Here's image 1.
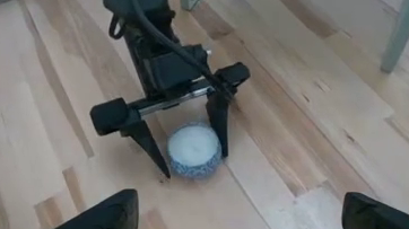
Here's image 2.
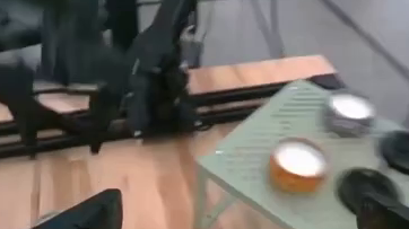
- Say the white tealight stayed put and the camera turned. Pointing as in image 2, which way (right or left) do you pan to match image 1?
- right
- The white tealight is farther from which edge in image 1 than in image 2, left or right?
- right
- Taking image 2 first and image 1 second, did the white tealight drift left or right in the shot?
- left
